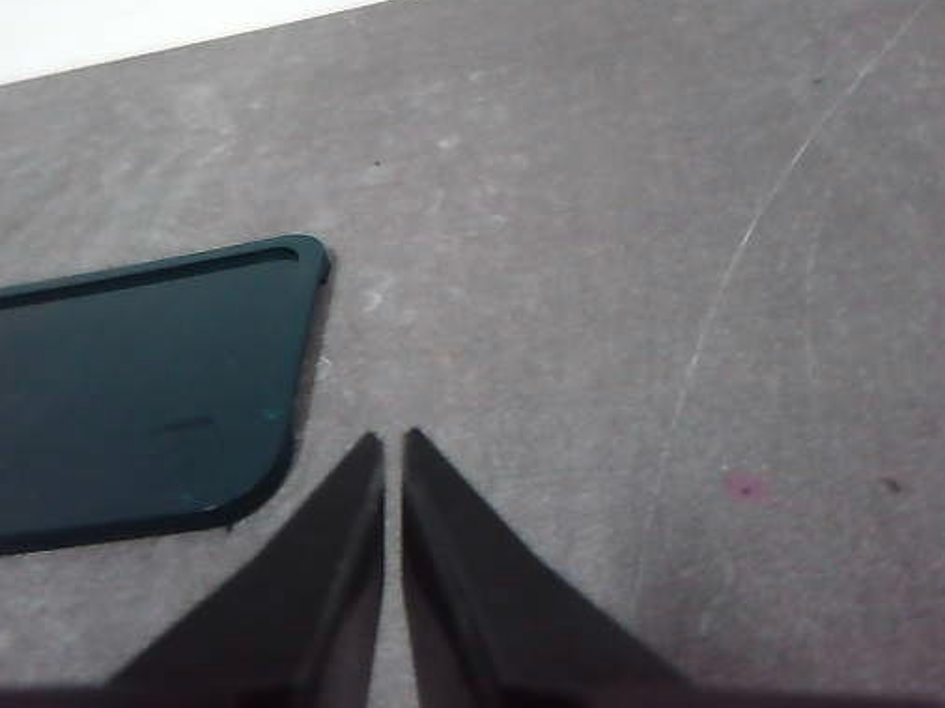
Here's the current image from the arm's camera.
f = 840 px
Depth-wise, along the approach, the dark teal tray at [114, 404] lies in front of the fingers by 18.8 cm.
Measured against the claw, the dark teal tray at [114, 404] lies left.
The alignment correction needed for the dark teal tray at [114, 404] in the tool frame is 11.0 cm to the left and 10.4 cm down.
